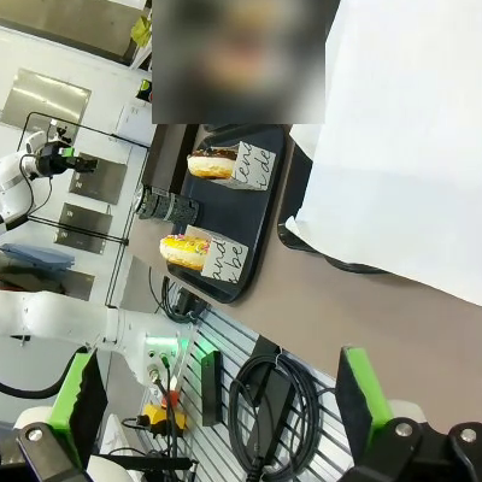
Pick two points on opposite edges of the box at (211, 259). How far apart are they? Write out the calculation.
Real size ≈ 5.7 cm
Opposite edges: (206, 276), (219, 235)
Size in pixels = sqrt((219 - 206)^2 + (276 - 235)^2) = 43 px
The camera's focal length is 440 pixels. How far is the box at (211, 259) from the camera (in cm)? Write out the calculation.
Distance from the camera = focal length * real size / size in pixels = 440 * 5.7 / 43 = 58.3 cm
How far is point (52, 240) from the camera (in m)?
3.891
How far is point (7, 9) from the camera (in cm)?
357.5
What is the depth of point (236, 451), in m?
0.707
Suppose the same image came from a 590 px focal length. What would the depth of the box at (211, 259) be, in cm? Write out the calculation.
Distance from the camera = focal length * real size / size in pixels = 590 * 5.7 / 43 = 78.2 cm
